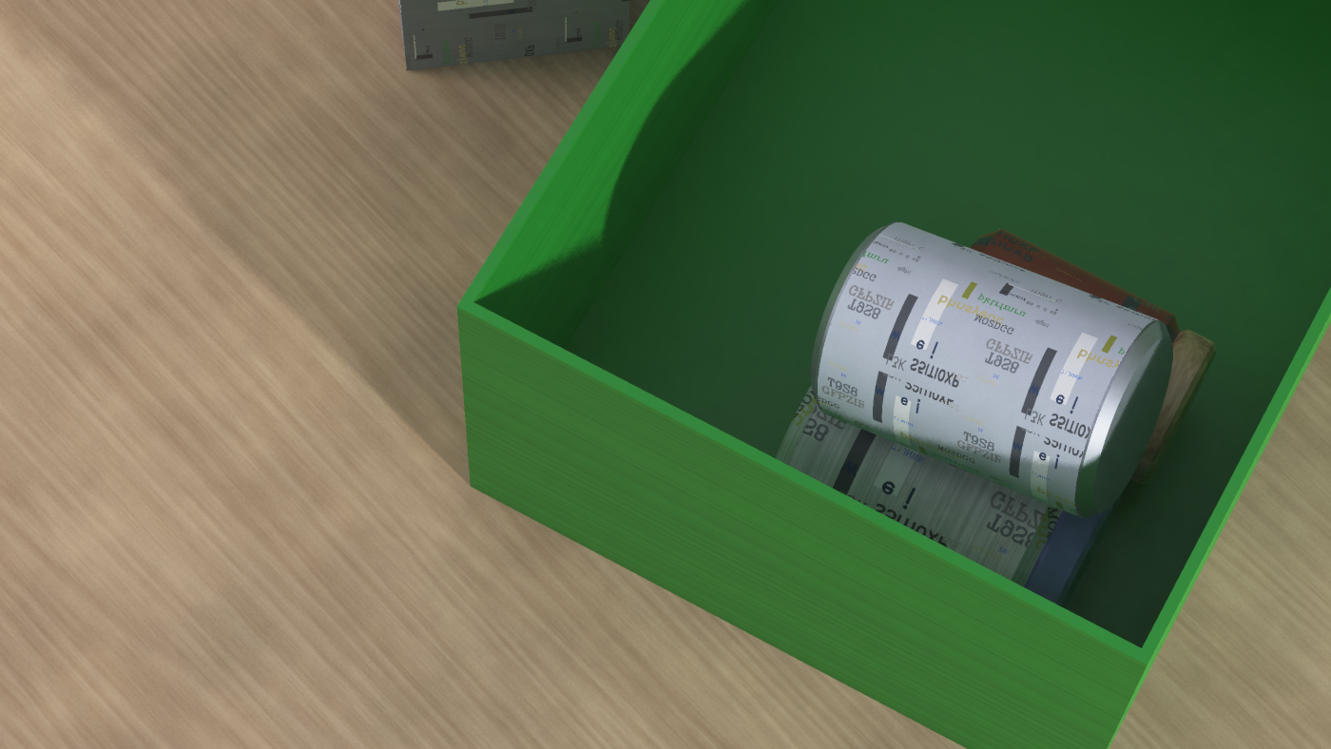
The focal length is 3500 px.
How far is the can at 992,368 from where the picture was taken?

That's 1.2 metres.

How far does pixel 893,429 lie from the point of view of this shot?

It's about 1.2 metres away.

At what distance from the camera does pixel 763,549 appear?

1.2 metres from the camera.

